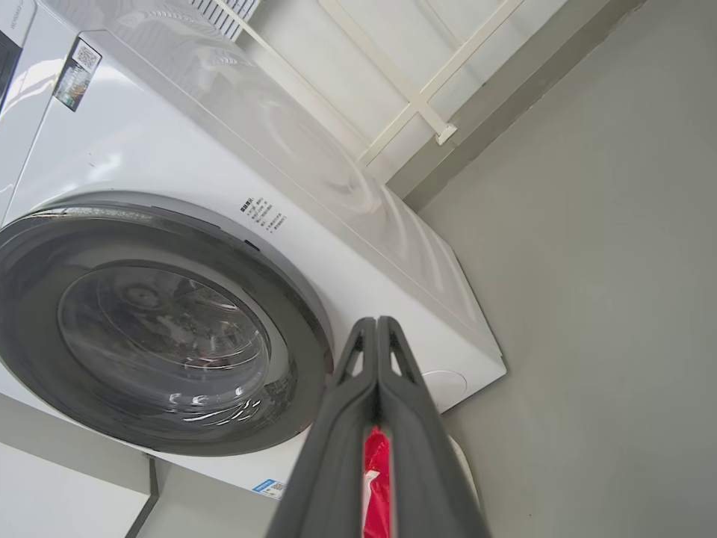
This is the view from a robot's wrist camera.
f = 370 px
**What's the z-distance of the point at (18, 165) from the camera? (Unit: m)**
0.417 m

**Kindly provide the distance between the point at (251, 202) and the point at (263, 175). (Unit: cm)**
3.5 cm

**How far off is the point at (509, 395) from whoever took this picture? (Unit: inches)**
24.4 in

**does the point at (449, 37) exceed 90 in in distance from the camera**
No

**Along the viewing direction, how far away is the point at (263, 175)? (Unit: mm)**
442 mm

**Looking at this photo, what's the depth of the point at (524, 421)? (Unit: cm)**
56.8 cm

